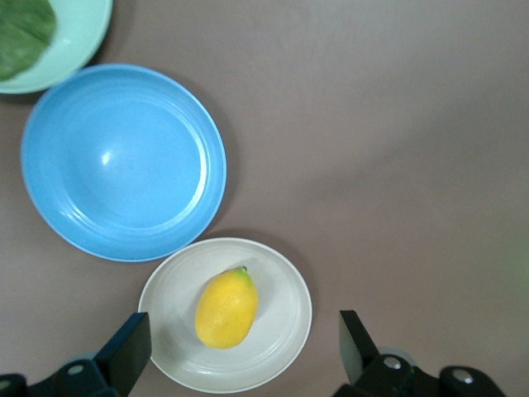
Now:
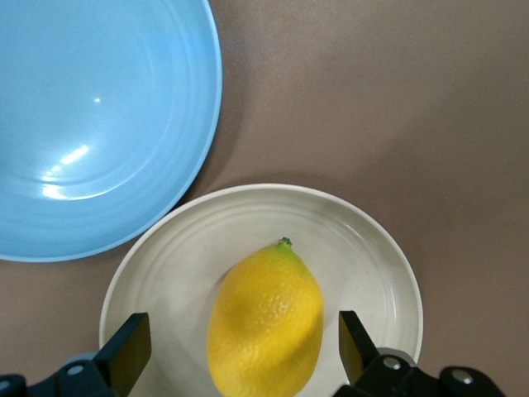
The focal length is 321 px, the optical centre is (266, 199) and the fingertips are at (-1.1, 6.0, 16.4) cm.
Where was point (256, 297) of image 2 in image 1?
[224, 295]
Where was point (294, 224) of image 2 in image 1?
[251, 258]
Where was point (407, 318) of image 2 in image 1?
[304, 318]
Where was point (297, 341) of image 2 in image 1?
[241, 319]
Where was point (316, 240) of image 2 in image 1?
[262, 268]
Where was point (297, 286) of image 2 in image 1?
[245, 292]
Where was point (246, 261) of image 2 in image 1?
[222, 276]
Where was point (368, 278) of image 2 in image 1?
[288, 292]
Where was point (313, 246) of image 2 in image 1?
[260, 271]
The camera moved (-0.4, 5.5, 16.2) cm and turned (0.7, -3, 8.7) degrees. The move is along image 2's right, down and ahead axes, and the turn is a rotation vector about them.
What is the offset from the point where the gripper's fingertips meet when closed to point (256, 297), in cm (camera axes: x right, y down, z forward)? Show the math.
Same point in image 1: (224, 295)
Lens distortion: small
Corrected for the turn = (224, 295) rotated by (-0.7, 3, -8.7) degrees = (256, 303)
Shift in y = 303 − 297 = 6 px, too small to triangulate
Estimated depth ≈ 15.7 cm
Right of the camera = (x − centre x) × depth / focal length = (256 − 266) × 15.7 / 321 = -0.5 cm
Down from the camera = (y − centre y) × depth / focal length = (297 − 199) × 15.7 / 321 = 4.8 cm
Offset = (right, down, depth) − fingertips = (-0.5, 4.8, 15.7) − (-1.1, 6.0, 16.4) = (0.6, -1.2, -0.7) cm
Between the fingers? maybe
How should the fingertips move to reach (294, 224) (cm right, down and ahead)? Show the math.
Same point in image 1: (251, 258)
Lens distortion: small
Corrected for the turn = (251, 258) rotated by (-0.7, 3, -8.7) degrees = (277, 262)
Shift in y = 262 − 224 = 38 px
Pixels from centre = 262 − 199 = 63 px
Depth = (focal length × move down − pixels from centre × move ahead) / shift = (321 × 5.5 − 63 × 16.2) / 38 = (1765.5 − 1020.6) / 38 = 744.9 / 38 = 19.6 cm
Right of the camera = (x − centre x) × depth / focal length = (294 − 266) × 19.6 / 321 = 1.7 cm
Down from the camera = (y − centre y) × depth / focal length = (224 − 199) × 19.6 / 321 = 1.5 cm
Offset = (right, down, depth) − fingertips = (1.7, 1.5, 19.6) − (-1.1, 6.0, 16.4) = (2.8, -4.5, 3.2) cm
Between the fingers? no
